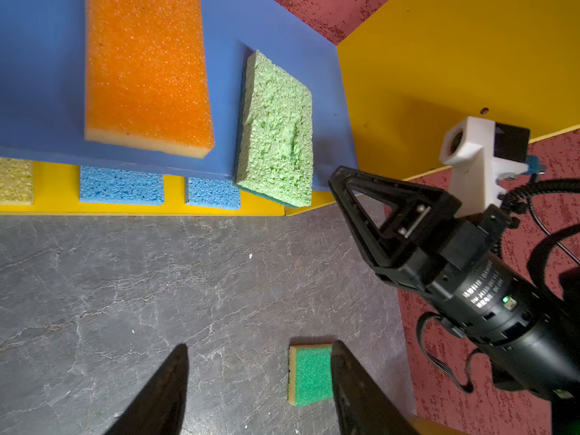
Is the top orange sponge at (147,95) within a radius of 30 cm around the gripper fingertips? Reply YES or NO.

YES

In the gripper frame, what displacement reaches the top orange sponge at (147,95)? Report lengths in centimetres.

left: 6.5, up: 8.2, forward: 9.3

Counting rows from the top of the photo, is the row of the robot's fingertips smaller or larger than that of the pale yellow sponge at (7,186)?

larger

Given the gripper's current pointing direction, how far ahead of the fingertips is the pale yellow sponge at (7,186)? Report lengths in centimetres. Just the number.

12.5

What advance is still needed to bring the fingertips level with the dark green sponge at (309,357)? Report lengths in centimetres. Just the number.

18.1

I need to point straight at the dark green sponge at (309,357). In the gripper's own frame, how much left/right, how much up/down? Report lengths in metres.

right: 0.076, down: 0.263

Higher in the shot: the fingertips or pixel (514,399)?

the fingertips

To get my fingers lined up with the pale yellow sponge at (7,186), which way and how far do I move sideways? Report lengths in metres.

left: 0.205

